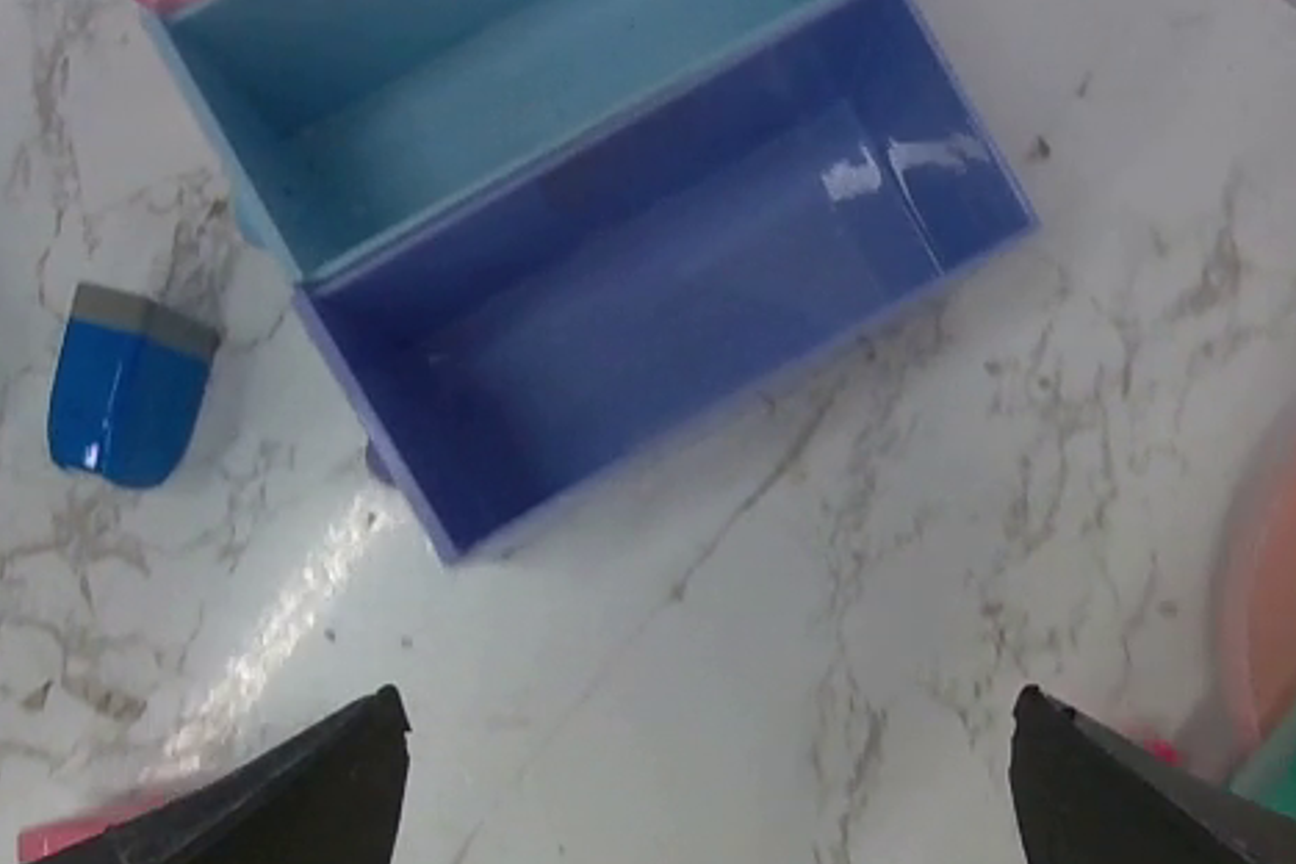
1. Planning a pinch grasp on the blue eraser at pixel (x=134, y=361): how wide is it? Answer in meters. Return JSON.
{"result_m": 0.039}
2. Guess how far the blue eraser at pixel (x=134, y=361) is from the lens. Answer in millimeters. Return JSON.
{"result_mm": 287}
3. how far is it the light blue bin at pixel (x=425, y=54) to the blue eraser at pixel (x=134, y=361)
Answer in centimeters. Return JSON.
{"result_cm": 12.7}
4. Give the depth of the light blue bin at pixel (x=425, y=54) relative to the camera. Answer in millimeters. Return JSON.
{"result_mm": 325}
